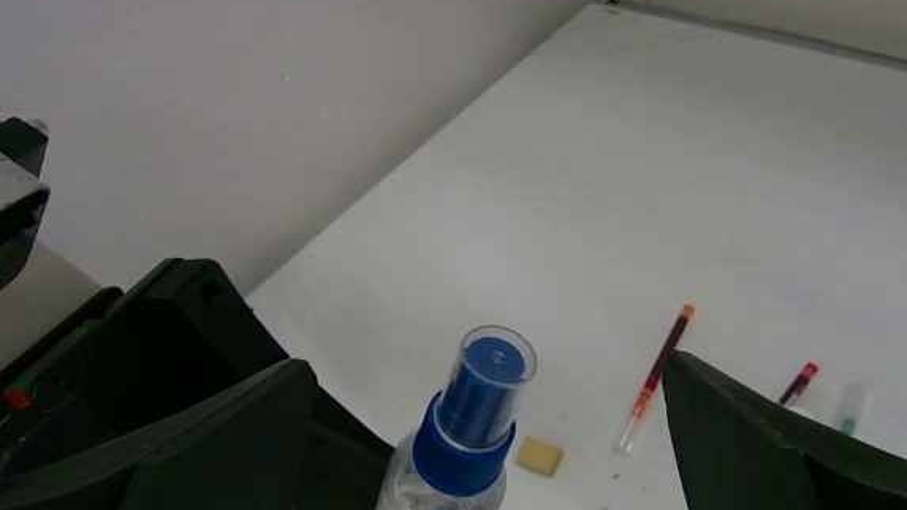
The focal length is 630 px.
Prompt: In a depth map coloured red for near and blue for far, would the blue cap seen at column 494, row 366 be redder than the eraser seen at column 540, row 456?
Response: yes

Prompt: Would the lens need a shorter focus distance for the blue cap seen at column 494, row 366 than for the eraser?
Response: yes

